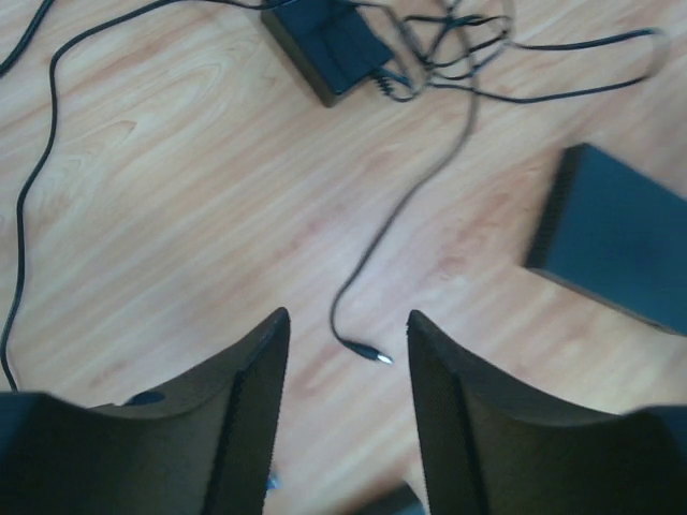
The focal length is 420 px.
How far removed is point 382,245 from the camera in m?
0.29

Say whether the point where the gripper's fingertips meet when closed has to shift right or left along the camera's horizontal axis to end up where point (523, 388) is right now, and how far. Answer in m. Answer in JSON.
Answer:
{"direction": "right", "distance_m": 0.034}

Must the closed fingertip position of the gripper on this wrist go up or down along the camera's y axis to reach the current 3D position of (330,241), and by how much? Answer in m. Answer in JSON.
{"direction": "up", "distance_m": 0.033}

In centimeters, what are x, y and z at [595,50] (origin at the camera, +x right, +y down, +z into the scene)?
(19.1, -16.4, 32.4)

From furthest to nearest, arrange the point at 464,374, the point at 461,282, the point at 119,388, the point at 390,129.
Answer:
the point at 461,282, the point at 390,129, the point at 119,388, the point at 464,374

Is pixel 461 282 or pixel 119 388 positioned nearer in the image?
pixel 119 388

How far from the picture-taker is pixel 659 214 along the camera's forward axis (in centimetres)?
31.7

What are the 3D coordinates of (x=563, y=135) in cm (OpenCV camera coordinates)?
(16.4, -9.6, 32.1)

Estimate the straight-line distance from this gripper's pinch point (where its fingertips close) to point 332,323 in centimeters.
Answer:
13.3

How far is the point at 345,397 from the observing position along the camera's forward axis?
11.28 inches

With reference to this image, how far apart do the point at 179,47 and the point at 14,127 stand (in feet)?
0.33

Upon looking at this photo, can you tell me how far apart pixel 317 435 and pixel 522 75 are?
298 millimetres

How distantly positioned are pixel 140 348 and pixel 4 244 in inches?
3.64

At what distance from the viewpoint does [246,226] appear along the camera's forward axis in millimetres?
264

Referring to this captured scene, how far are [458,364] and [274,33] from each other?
0.787 ft

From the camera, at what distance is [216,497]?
0.07 m

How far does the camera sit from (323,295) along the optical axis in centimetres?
27.9

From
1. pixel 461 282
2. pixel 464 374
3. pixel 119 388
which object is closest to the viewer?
pixel 464 374

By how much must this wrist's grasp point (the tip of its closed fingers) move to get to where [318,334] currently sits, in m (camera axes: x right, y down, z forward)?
(-0.020, 0.029, 0.130)

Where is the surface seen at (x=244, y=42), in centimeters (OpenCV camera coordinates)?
(-6.6, -13.5, 25.7)

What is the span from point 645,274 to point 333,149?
0.835 feet

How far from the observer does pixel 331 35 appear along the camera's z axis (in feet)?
0.79

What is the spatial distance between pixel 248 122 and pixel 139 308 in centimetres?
13.2

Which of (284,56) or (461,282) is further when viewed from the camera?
(461,282)

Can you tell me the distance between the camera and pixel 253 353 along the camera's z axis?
0.326 ft

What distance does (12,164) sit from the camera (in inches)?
9.03

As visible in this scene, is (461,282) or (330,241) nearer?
(330,241)
